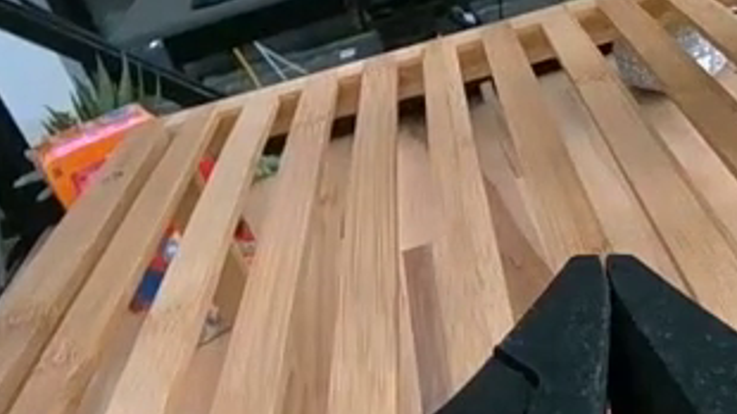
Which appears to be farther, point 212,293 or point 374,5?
point 374,5

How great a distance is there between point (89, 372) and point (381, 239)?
80 millimetres

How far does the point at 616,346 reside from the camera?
0.272ft

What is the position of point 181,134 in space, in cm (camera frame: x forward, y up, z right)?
(35.3, 3.2, -7.7)

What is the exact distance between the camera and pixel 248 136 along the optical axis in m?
0.325

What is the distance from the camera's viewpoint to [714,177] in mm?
197

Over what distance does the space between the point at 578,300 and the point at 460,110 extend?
19.7cm

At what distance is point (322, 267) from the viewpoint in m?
0.231

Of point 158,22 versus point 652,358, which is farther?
point 158,22

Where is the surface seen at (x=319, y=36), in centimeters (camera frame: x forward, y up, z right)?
(106.0, 22.9, -6.1)

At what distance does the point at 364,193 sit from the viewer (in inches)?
9.68

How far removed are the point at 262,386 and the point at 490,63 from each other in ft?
0.572

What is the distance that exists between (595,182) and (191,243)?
12.6cm

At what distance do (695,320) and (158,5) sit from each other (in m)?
1.164

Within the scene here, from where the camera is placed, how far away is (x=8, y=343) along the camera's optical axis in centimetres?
24.2

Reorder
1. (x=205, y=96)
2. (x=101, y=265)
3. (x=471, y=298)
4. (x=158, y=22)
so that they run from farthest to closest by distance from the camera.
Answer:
(x=158, y=22), (x=205, y=96), (x=101, y=265), (x=471, y=298)

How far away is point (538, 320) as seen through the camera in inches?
3.17

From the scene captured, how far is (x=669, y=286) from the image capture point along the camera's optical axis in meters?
0.087

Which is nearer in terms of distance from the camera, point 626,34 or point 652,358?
point 652,358

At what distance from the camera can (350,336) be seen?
189 millimetres

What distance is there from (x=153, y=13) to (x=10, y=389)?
965mm

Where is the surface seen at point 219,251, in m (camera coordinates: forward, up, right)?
(0.249, -0.013, -0.043)

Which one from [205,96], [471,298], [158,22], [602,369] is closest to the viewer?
[602,369]
